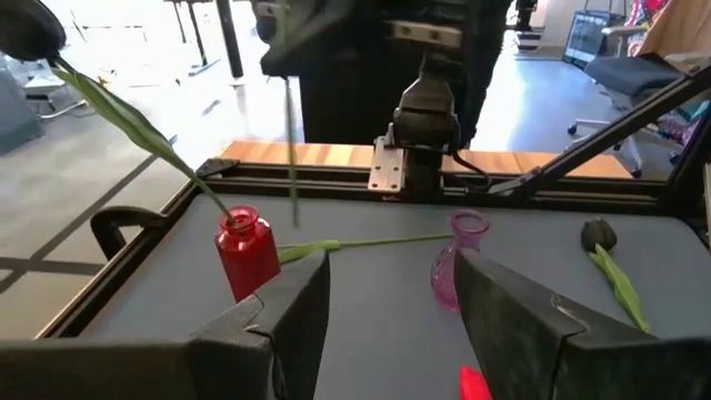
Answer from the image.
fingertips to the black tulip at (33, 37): 246 mm
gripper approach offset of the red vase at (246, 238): 192 mm
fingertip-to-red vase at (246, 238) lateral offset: 111 mm left
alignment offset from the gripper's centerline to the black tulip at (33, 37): 197 mm left; 75 mm up
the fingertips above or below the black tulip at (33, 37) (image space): below
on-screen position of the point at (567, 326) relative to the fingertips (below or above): below
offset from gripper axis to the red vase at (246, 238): 111 mm left; 82 mm down
